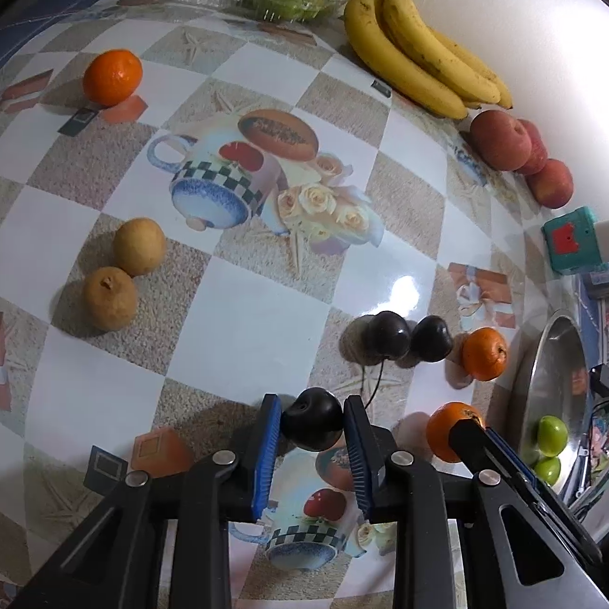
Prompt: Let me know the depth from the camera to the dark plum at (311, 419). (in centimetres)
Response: 11.8 cm, roughly.

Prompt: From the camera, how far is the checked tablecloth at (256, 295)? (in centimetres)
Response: It's about 14.0 cm away.

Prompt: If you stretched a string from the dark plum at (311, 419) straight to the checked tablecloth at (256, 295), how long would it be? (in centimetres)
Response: Around 6.4 cm, point to point.

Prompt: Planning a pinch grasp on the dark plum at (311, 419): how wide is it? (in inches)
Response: Around 1.1 in across.

